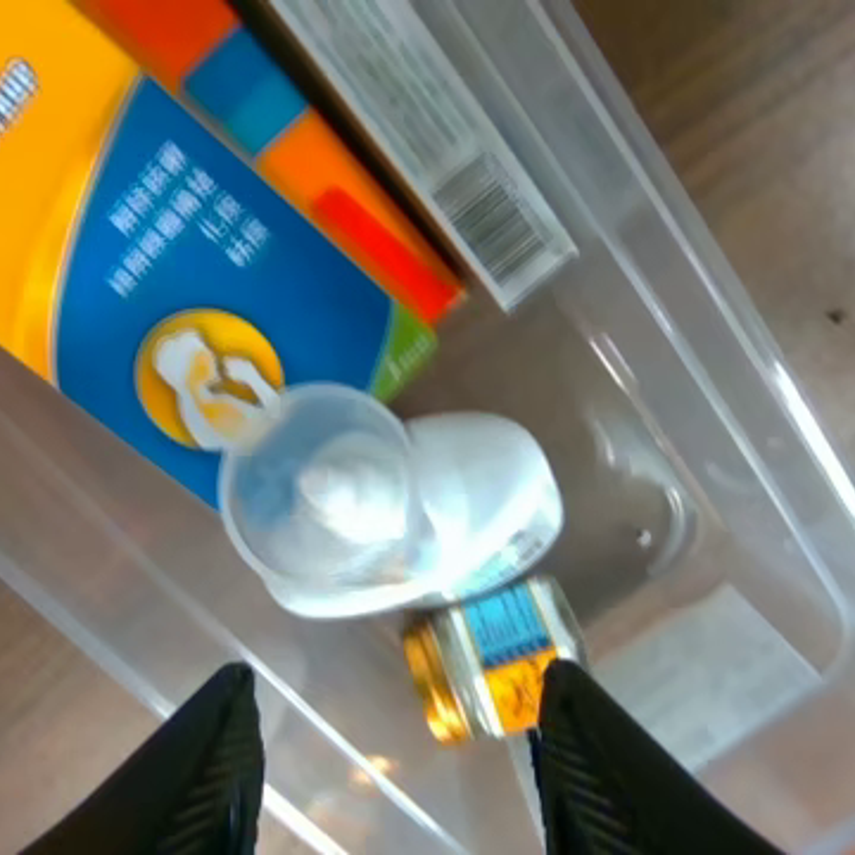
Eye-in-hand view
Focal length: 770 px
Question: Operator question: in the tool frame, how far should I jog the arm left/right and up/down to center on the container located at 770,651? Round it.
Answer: right: 4 in / down: 3 in

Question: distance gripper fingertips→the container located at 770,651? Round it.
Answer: 6 in

